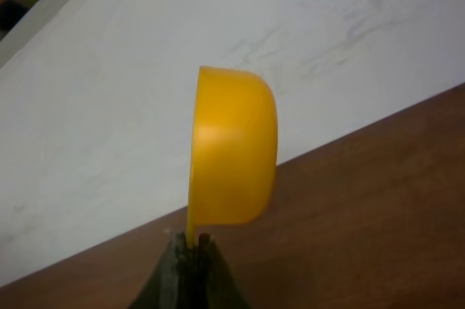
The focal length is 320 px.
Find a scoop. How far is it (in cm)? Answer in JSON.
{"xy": [234, 127], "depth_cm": 9.5}
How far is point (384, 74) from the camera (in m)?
0.398
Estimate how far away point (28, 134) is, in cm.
50.2
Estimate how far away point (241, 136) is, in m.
0.094
